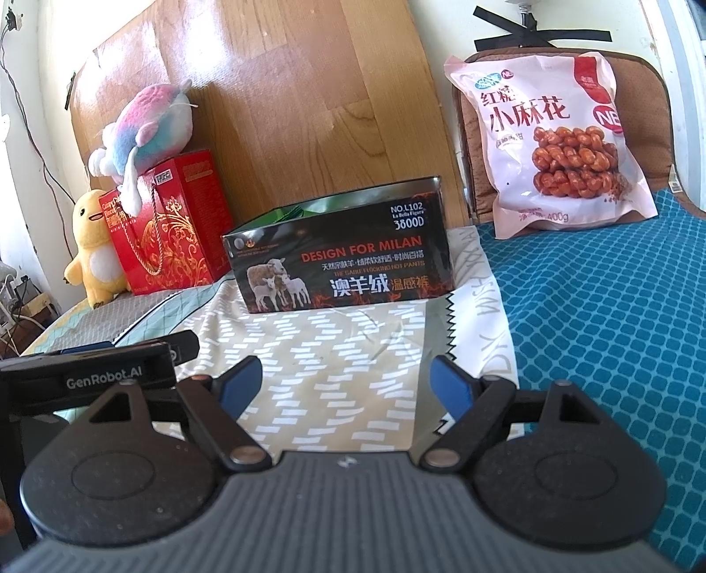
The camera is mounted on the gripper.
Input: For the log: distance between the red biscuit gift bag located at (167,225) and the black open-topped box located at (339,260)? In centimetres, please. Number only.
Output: 31.4
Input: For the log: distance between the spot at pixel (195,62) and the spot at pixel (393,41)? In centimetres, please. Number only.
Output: 32.1
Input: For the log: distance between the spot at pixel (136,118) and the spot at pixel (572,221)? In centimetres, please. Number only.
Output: 54.6
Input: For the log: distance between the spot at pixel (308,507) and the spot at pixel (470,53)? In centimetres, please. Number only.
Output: 48.3
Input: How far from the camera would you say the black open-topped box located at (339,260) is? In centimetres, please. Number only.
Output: 26.6
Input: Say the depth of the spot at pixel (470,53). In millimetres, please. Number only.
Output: 335
